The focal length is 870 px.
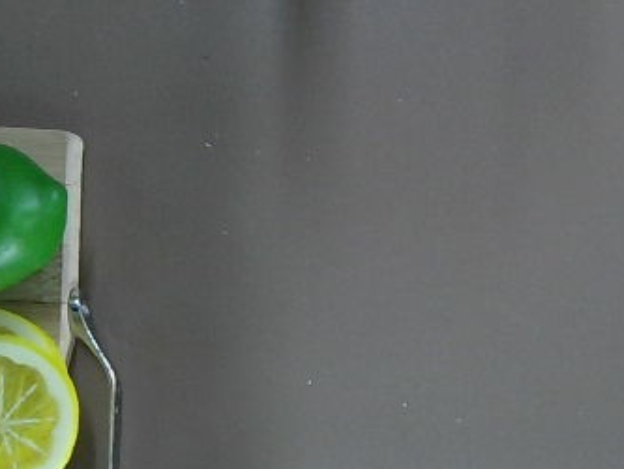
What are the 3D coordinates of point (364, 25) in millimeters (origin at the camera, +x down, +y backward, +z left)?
(-82, -341, -21)

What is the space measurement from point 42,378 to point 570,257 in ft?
0.67

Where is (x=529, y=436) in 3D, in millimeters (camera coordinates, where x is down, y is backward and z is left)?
(81, -339, -87)

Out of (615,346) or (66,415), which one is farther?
(615,346)

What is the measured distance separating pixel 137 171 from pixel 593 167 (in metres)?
0.18

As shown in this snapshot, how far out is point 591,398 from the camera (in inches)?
13.32

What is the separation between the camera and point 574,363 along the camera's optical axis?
338mm

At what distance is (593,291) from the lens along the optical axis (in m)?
0.34

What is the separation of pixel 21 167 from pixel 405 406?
168 millimetres

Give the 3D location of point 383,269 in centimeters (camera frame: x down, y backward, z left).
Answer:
(1.4, -34.2, -2.8)

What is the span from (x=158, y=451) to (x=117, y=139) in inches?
4.88

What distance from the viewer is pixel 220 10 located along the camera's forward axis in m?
0.34

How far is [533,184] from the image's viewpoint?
13.33 inches

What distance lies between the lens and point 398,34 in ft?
1.12

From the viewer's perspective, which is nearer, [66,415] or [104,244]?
[66,415]

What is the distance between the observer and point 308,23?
1.123 feet

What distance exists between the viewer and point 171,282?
0.34m

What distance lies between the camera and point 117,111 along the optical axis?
0.35 metres

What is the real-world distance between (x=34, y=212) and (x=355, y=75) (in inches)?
5.14

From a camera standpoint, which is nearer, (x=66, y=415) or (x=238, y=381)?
(x=66, y=415)

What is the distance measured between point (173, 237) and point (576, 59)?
0.17m
